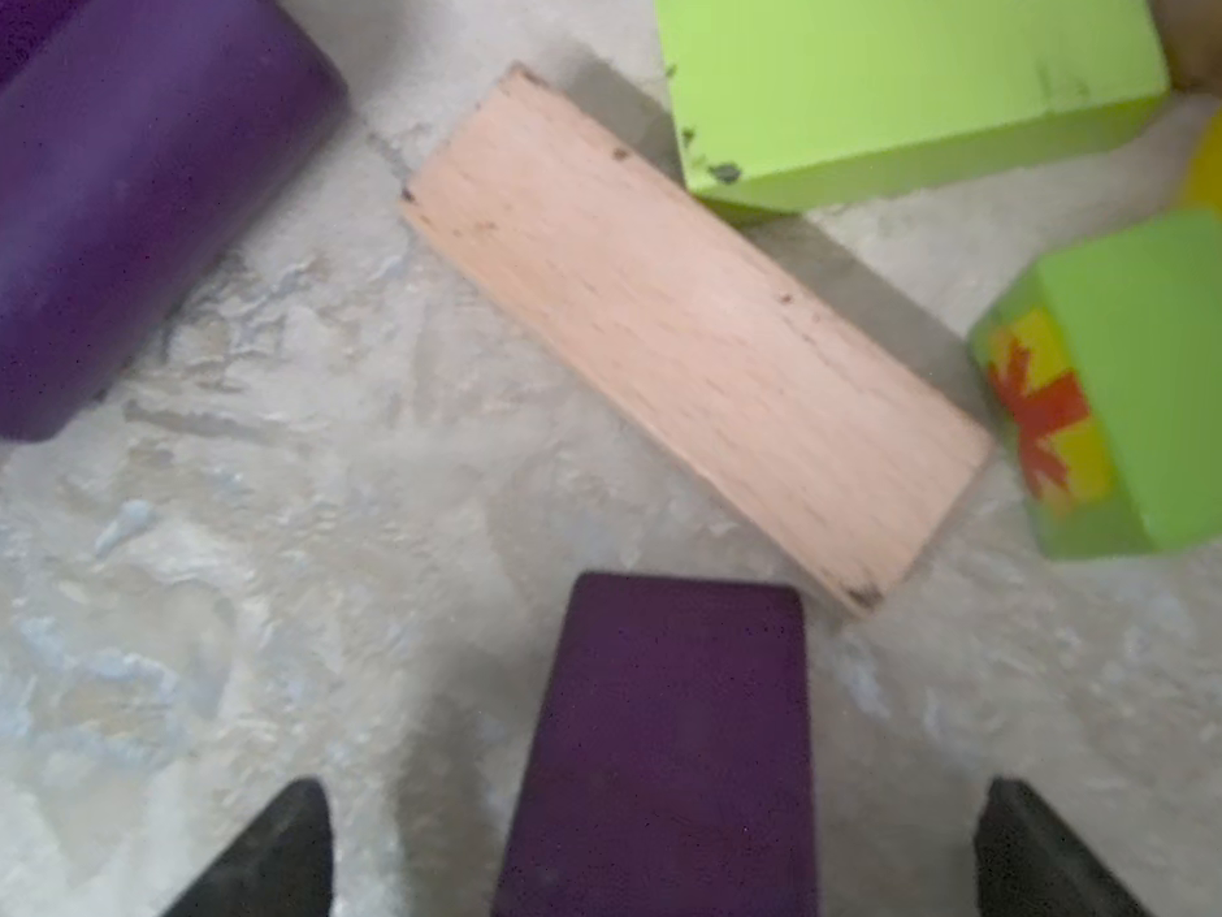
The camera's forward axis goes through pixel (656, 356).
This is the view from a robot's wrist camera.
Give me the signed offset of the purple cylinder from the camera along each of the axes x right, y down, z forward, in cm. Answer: -6.8, -1.8, 10.3
